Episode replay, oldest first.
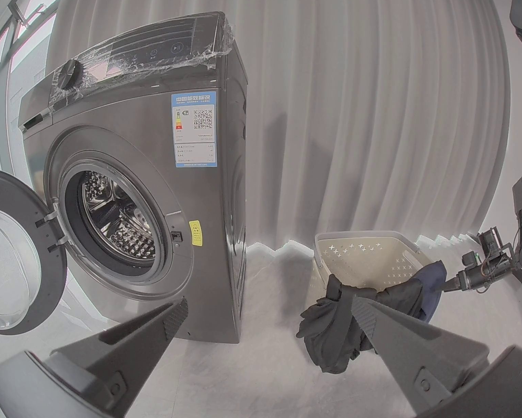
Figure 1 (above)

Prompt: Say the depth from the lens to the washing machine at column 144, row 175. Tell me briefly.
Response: 281 millimetres, roughly.

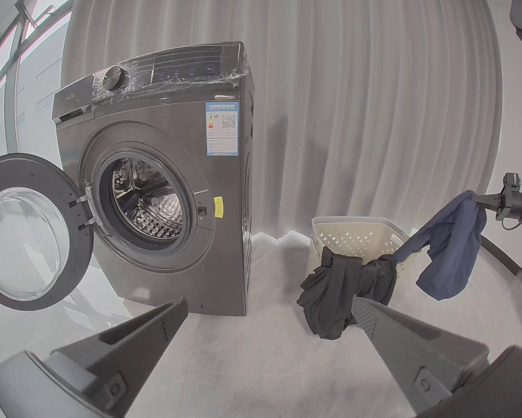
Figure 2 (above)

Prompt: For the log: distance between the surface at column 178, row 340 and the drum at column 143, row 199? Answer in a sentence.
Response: They're about 632 millimetres apart.

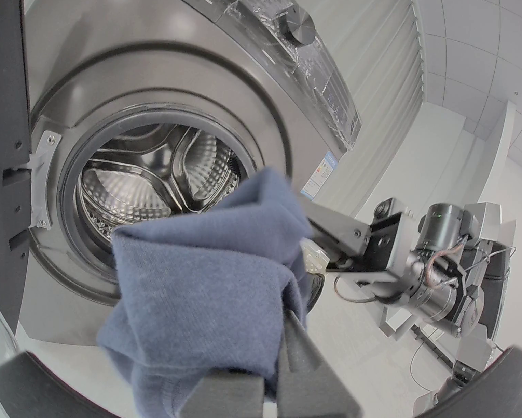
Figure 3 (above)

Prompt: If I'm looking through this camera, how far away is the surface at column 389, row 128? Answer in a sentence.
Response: That's 1547 millimetres.

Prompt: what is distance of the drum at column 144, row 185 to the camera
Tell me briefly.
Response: 489 millimetres from the camera.

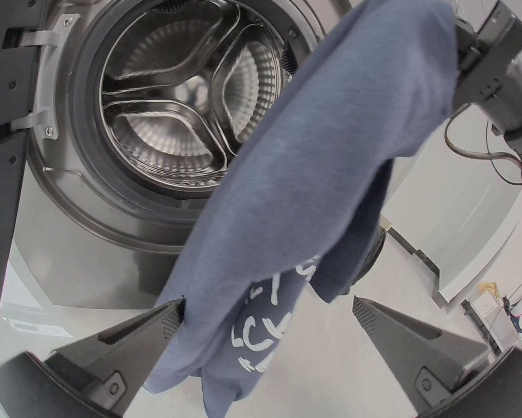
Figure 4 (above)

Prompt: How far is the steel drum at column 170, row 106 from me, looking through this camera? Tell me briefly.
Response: 383 millimetres or so.

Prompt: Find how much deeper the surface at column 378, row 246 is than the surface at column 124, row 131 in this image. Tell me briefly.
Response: Around 286 millimetres, I think.

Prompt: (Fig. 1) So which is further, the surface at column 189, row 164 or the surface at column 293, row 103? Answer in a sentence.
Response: The surface at column 293, row 103, it's more distant.

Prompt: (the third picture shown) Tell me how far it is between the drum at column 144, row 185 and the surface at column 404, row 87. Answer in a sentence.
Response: They're about 2317 millimetres apart.

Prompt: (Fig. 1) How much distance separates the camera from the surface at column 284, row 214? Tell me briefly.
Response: Roughly 961 millimetres.

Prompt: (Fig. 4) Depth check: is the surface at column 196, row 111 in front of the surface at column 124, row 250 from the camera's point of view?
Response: no

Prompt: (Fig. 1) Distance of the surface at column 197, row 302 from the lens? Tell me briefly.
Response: Roughly 416 millimetres.

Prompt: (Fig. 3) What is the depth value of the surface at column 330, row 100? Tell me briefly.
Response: 294 millimetres, roughly.

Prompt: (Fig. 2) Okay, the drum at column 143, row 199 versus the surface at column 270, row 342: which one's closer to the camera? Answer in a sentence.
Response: The nearer one is the surface at column 270, row 342.

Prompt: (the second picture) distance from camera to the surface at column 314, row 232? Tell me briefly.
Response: 593 millimetres.

